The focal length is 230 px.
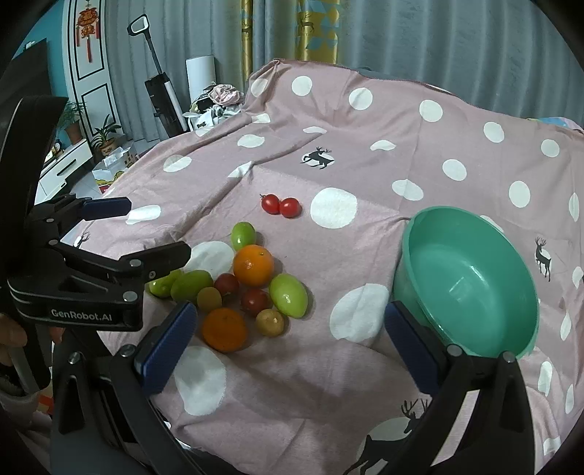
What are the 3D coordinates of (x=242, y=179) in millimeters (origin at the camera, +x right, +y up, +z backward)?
(-87, 101, -368)

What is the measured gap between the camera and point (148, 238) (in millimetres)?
258

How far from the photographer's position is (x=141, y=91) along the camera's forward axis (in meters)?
1.267

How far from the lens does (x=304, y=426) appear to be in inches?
5.37

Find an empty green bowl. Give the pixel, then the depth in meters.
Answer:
(471,278), 0.242 meters

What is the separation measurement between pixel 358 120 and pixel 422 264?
0.466 m

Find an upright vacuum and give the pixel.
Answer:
(162,99)

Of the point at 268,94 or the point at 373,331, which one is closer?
the point at 373,331

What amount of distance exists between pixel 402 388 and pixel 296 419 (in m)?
0.096

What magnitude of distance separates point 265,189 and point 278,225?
0.080m

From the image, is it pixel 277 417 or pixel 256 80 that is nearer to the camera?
pixel 277 417

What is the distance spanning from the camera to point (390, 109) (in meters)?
0.496

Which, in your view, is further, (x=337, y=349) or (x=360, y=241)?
(x=360, y=241)

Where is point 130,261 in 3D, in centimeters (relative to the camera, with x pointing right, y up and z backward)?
(-8.6, -1.2, -9.5)

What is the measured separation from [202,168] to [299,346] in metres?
0.403

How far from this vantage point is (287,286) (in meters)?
0.216

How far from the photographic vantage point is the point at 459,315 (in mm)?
215

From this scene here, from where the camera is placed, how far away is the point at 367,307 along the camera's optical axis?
0.204 meters

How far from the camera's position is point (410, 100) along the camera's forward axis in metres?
0.464
